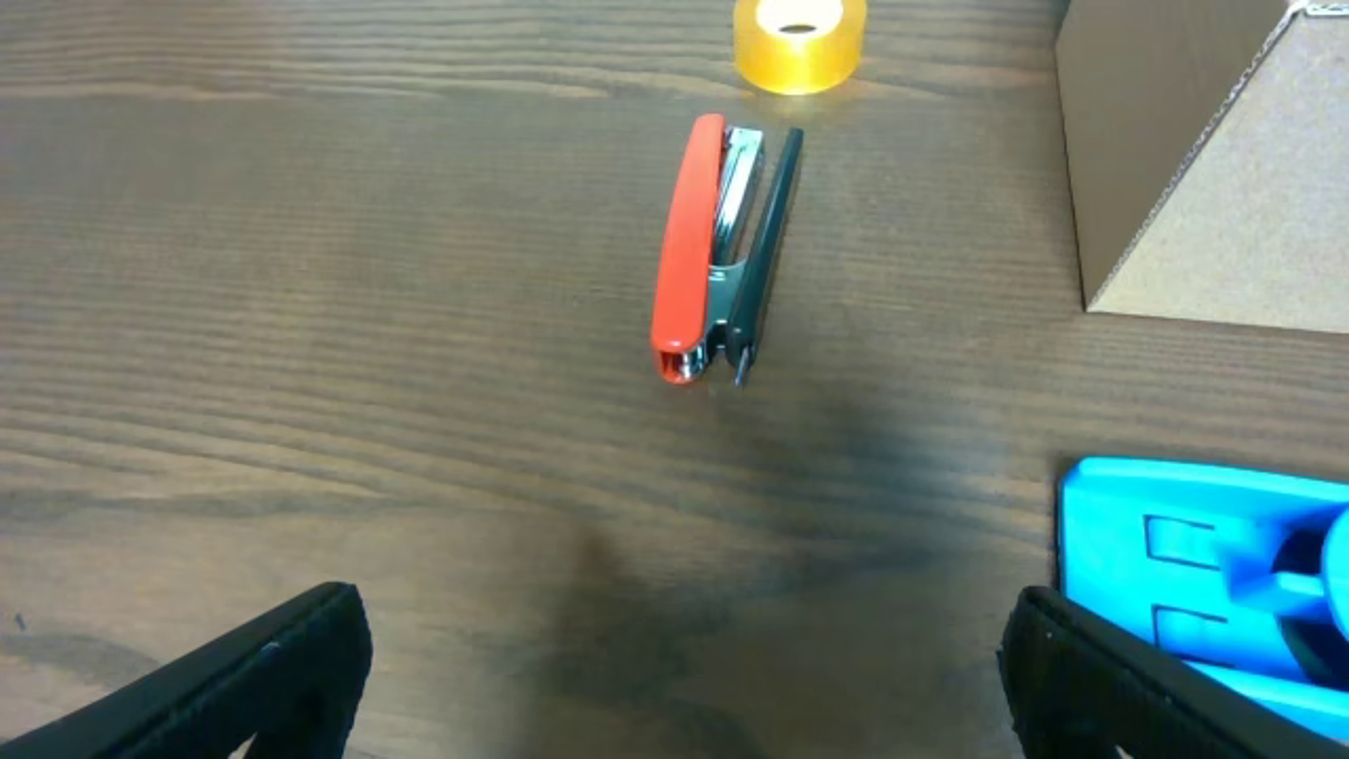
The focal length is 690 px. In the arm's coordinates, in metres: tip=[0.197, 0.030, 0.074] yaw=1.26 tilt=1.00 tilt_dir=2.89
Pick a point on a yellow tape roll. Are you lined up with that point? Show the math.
Yellow tape roll: pixel (797, 34)
Spot straight below the gripper: (707, 696)
Offset right in the image ≈ 0.039 m
Offset up in the image ≈ 0.223 m
Image right, in the arm's axes = (cos(yaw), sin(yaw)) = (cos(1.26), sin(1.26)) = (0.306, 0.952)
Image up, in the arm's axes = (-sin(yaw), cos(yaw)) = (-0.952, 0.306)
Move = offset right * image right + offset up * image up = 0.039 * (0.306, 0.952) + 0.223 * (-0.952, 0.306) = (-0.200, 0.105) m
Target = tip + move = (0.197, 0.030) + (-0.200, 0.105) = (-0.003, 0.135) m
Length of the move = sqrt((-0.200)^2 + 0.105^2) = 0.226 m
Lined up (within 0.02 m)? 0.226 >= 0.02, so no
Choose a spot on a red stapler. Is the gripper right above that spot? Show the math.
Red stapler: pixel (713, 287)
Spot straight below the gripper: (707, 696)
Offset right in the image ≈ 0.005 m
Offset up in the image ≈ 0.110 m
Image right, in the arm's axes = (cos(yaw), sin(yaw)) = (cos(1.26), sin(1.26)) = (0.306, 0.952)
Image up, in the arm's axes = (-sin(yaw), cos(yaw)) = (-0.952, 0.306)
Move = offset right * image right + offset up * image up = 0.005 * (0.306, 0.952) + 0.110 * (-0.952, 0.306) = (-0.103, 0.038) m
Target = tip + move = (0.197, 0.030) + (-0.103, 0.038) = (0.094, 0.068) m
Length of the move = sqrt((-0.103)^2 + 0.038^2) = 0.110 m
Lined up (within 0.02 m)? 0.110 >= 0.02, so no
